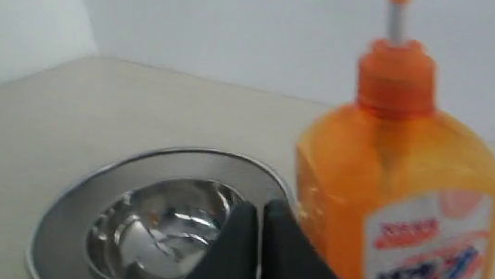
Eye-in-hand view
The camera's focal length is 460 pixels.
With respect to the fingers, the bottle is located on the right.
The depth of the bottle is 8.0 inches.
